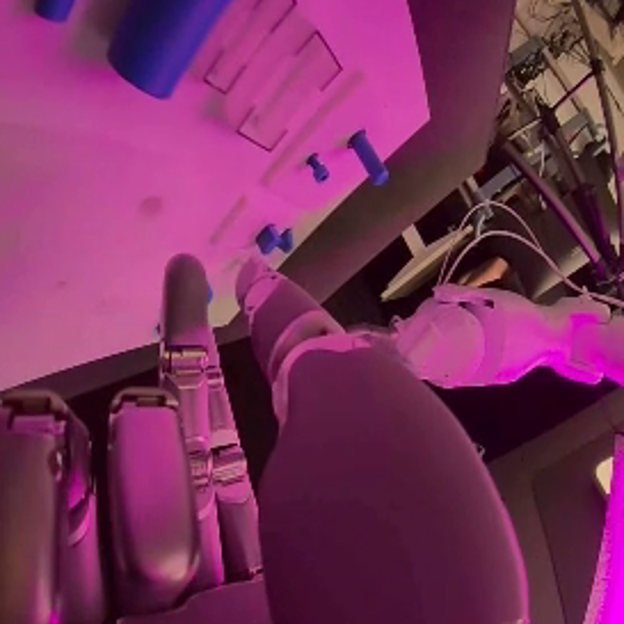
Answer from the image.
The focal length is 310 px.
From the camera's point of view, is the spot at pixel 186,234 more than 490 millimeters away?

no

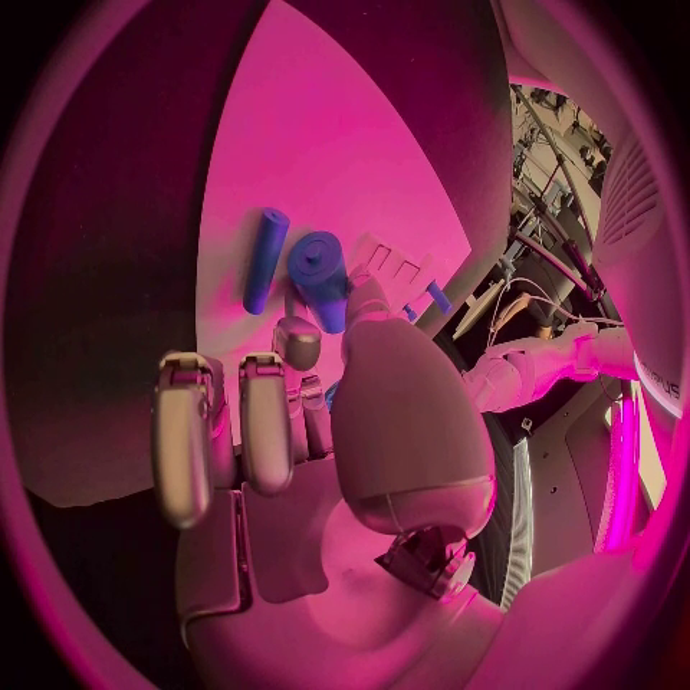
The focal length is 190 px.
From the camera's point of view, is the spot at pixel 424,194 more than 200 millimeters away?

no

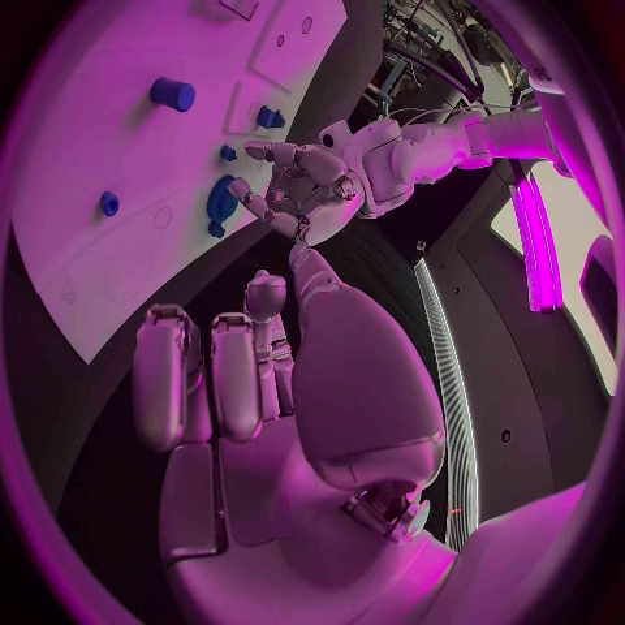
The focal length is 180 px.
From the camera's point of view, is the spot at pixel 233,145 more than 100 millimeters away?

yes

